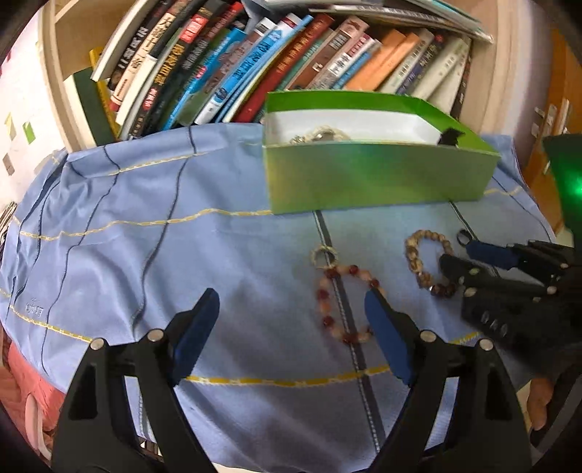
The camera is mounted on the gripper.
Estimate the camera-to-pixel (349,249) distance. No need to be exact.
Close to 19 cm.

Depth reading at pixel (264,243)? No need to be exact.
About 19 cm from the camera.

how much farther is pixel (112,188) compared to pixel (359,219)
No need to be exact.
Pixel (112,188) sits 8 cm further back.

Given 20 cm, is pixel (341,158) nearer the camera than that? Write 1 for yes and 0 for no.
1

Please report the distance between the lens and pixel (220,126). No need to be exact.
Somewhere near 32 cm.

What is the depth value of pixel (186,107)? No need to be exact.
Estimated at 31 cm.

